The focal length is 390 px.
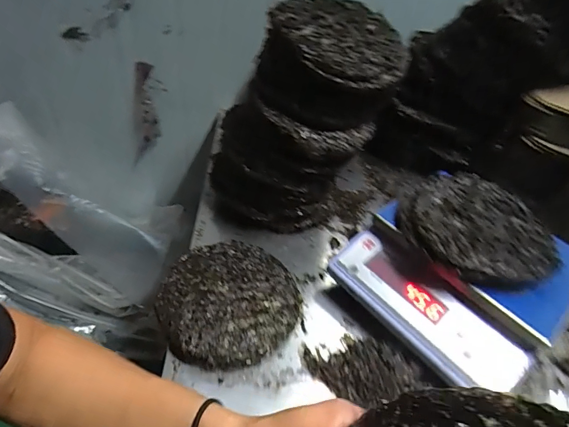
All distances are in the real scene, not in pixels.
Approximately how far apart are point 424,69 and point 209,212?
526 mm

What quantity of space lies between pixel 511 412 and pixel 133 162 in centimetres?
105.9

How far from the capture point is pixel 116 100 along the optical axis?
994 mm

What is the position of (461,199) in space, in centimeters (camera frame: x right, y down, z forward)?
(27.8, -2.2, 61.6)

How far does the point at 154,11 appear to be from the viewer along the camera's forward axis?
0.853 metres

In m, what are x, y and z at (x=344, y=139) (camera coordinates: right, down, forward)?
(0.093, -0.115, 0.602)

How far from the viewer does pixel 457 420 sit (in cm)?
23.3

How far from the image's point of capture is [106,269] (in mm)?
901

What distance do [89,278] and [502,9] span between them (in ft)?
3.511

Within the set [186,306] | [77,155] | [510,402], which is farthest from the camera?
[77,155]

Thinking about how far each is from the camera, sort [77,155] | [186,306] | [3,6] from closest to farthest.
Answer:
[186,306] < [3,6] < [77,155]

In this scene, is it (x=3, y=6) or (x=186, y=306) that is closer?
(x=186, y=306)

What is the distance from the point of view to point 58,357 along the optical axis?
32.9cm

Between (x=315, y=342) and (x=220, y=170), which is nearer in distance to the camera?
(x=315, y=342)

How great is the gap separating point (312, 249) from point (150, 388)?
16.48 inches

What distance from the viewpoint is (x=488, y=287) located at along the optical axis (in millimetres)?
515

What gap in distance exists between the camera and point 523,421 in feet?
0.725

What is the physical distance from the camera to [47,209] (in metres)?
0.829

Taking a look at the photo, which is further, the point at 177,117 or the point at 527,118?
the point at 177,117

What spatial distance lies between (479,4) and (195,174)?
0.790 m

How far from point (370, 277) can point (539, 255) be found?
23.3cm

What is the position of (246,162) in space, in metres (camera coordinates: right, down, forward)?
(-0.064, -0.085, 0.640)

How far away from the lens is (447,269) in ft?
1.728
